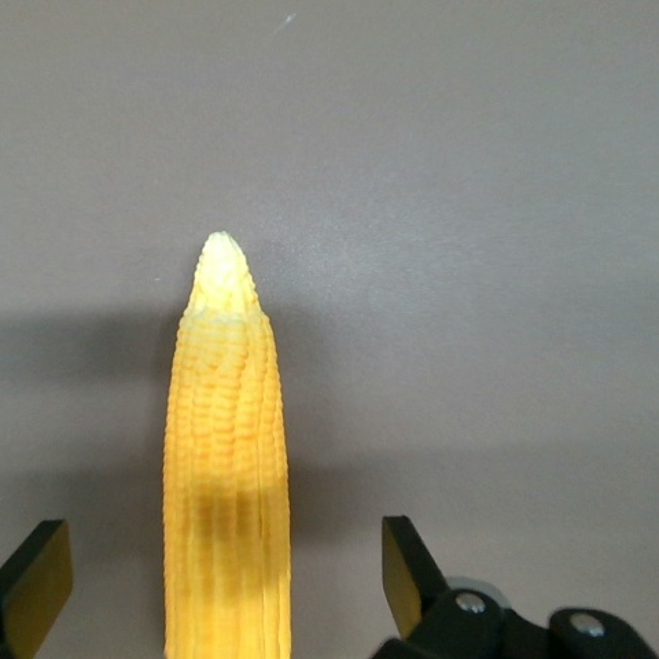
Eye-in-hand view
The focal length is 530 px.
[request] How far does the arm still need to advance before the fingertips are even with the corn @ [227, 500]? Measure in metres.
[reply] It's 0.016 metres.
